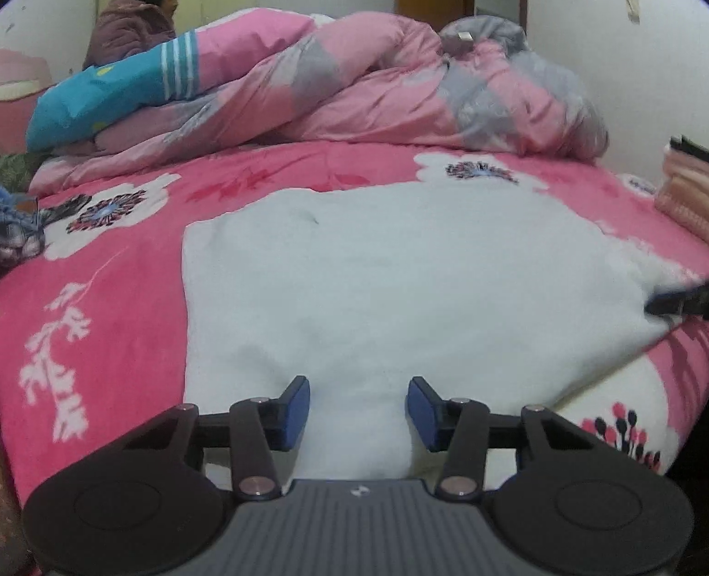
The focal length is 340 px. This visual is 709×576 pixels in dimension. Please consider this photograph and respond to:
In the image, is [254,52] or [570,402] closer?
[570,402]

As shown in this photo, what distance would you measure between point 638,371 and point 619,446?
0.212 feet

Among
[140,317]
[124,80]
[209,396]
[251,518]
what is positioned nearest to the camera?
[251,518]

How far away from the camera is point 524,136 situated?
0.64 meters

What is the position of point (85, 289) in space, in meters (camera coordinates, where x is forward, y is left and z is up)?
(0.227, 0.231, 0.002)

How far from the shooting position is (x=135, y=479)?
52 millimetres

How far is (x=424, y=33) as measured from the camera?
762 millimetres

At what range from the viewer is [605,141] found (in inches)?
27.61

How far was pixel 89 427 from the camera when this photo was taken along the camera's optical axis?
0.12m

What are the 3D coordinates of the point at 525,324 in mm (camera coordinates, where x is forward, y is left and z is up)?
(182, -100, -20)

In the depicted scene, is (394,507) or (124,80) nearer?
(394,507)

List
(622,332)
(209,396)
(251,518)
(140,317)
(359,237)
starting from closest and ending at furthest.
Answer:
(251,518), (209,396), (622,332), (140,317), (359,237)

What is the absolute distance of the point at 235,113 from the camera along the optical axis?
560mm

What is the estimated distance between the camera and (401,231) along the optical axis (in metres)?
0.26

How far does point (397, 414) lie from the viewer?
0.14m

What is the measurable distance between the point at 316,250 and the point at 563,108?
0.80 m

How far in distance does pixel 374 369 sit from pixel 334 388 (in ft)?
0.07

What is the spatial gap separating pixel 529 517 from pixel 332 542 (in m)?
0.04

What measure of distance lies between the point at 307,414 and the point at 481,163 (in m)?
0.59

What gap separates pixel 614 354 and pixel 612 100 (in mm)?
1822

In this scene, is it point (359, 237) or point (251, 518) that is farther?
point (359, 237)

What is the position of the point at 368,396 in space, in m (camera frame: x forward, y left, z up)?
(0.145, -0.006, -0.047)

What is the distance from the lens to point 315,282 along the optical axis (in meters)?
0.21
